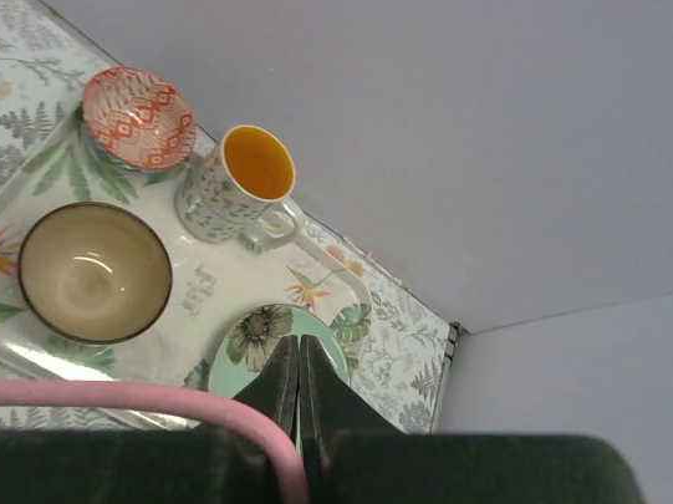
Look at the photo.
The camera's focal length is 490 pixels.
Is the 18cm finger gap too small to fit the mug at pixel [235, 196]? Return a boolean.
False
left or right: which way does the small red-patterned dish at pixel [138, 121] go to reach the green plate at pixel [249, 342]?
Right
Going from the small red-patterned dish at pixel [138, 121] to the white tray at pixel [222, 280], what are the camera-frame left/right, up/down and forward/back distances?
Right: 9.1cm, down: 18.0cm, forward: 2.3cm
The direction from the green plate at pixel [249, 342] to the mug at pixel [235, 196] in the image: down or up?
Up
